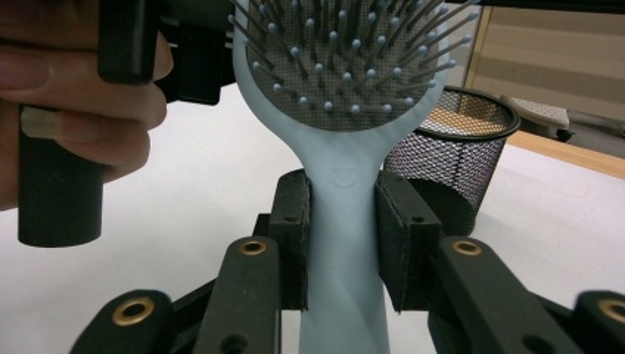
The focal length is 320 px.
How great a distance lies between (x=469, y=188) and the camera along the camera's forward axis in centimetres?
22.0

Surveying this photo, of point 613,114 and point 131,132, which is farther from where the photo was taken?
point 613,114

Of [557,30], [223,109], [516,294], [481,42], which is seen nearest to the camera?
[516,294]

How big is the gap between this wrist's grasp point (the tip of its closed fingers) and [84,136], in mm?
102

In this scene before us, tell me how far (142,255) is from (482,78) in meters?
1.459

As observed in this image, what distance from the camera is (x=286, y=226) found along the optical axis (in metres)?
0.073

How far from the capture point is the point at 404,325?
0.196m

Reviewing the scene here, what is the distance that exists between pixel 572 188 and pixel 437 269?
12.72 inches

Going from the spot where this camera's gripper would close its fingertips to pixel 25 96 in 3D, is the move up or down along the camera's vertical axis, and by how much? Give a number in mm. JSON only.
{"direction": "up", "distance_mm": 34}

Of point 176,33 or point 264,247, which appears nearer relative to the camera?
point 264,247

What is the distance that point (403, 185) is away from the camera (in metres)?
0.094

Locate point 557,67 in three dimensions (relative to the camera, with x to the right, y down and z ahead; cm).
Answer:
(88.5, -39.4, 114.3)

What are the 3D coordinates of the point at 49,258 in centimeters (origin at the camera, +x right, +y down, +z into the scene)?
(-20.0, 6.3, 24.3)

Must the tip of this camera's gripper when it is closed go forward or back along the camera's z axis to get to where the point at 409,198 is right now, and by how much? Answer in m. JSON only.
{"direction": "back", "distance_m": 0.027}

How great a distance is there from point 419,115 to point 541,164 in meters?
0.326

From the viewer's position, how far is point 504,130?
197 mm

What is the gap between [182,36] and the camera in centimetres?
13.5

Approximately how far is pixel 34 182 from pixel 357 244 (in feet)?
0.425

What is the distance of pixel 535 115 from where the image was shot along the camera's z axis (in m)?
1.633

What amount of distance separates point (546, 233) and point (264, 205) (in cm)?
23.6

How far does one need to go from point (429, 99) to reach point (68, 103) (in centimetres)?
12.7

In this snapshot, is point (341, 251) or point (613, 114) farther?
point (613, 114)

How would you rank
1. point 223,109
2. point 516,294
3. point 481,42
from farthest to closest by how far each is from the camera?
point 481,42 → point 223,109 → point 516,294

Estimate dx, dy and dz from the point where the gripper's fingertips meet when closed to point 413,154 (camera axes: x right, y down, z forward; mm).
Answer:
(59, -22, 103)

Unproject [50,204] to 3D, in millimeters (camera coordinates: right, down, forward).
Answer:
(-107, 11, 130)

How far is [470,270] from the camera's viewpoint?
2.44 inches

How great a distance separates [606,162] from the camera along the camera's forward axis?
37.5cm
